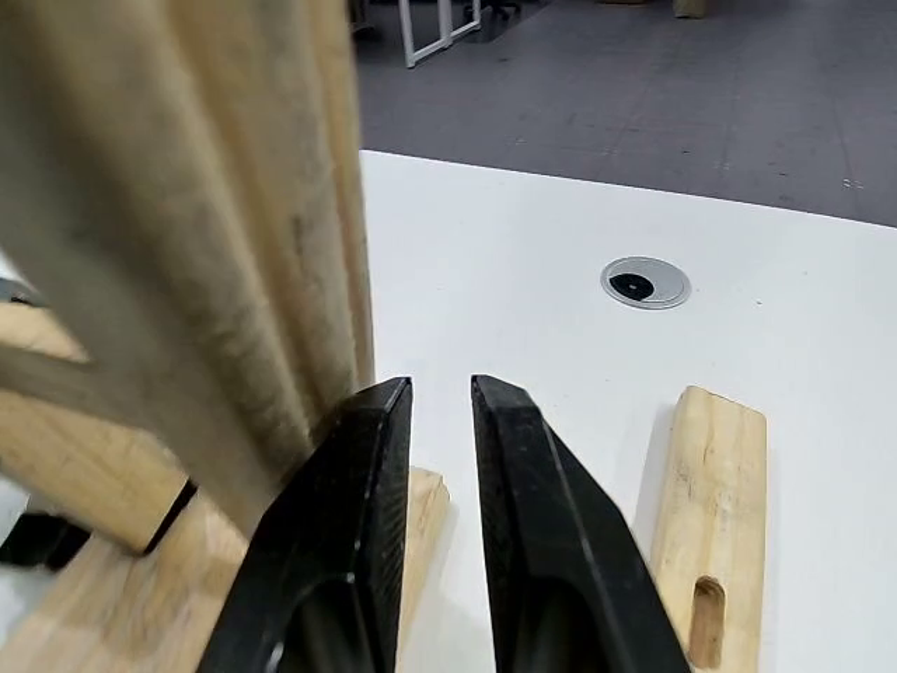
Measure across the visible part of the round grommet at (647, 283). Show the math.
True size ≈ 5.8 cm
Endpoints: (601, 283), (688, 283)
Size in the image = 688 − 601 = 87 px
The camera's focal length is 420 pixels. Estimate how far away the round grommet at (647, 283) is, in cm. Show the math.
Depth = focal length × true size ÷ size in the image = 420 × 5.8 ÷ 87 = 28.0 cm
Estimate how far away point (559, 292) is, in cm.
30.1
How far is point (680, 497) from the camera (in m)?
0.182
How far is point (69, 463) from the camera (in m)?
0.138
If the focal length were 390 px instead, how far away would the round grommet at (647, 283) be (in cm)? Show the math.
Depth = focal length × true size ÷ size in the image = 390 × 5.8 ÷ 87 = 26.0 cm
